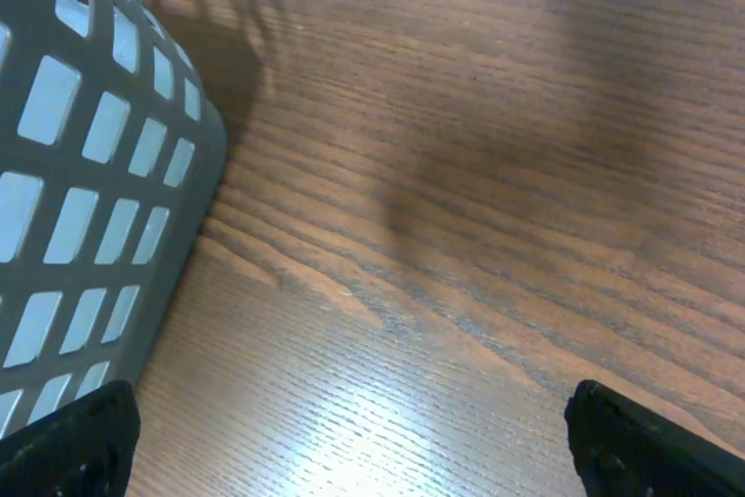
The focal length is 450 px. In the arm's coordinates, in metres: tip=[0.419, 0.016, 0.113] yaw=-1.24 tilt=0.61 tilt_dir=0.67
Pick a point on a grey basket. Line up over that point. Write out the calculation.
Grey basket: at (64, 133)
Spot straight below the gripper: (403, 351)
Offset right in the image ≈ -0.086 m
Offset up in the image ≈ 0.070 m
Image right, in the arm's axes = (cos(yaw), sin(yaw)) = (cos(-1.24), sin(-1.24)) = (0.325, -0.946)
Image up, in the arm's axes = (-sin(yaw), cos(yaw)) = (0.946, 0.325)
Move = offset right · image right + offset up · image up = -0.086 · (0.325, -0.946) + 0.070 · (0.946, 0.325) = (0.038, 0.104) m
Goal = tip + move = (0.419, 0.016) + (0.038, 0.104) = (0.457, 0.120) m
Distance to move = √(0.038² + 0.104²) = 0.111 m
Lined up before moving (within 0.02 m)? 0.111 ≥ 0.02, so no
